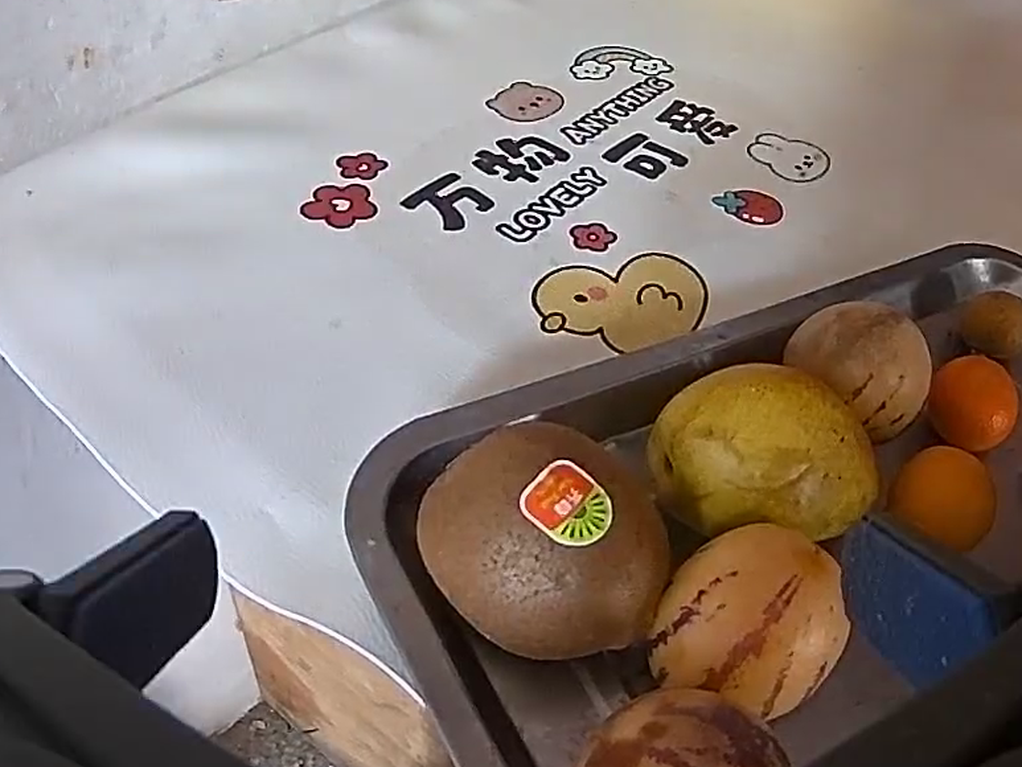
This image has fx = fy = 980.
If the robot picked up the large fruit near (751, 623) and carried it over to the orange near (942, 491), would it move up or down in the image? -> Up.
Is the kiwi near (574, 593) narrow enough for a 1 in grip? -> No.
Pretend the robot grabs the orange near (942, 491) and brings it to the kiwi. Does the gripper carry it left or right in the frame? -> Left.
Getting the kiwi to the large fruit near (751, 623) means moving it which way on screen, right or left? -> Right.
